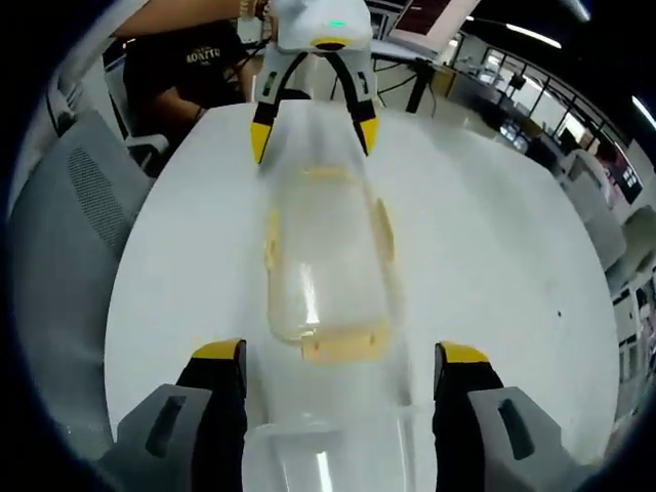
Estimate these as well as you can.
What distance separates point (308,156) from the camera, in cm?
26.8 centimetres
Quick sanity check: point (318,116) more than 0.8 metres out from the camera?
no
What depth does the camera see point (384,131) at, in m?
0.339 metres
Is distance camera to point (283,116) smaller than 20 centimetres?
no
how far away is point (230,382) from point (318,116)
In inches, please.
15.9 inches
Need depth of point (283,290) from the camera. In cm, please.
17.1 centimetres
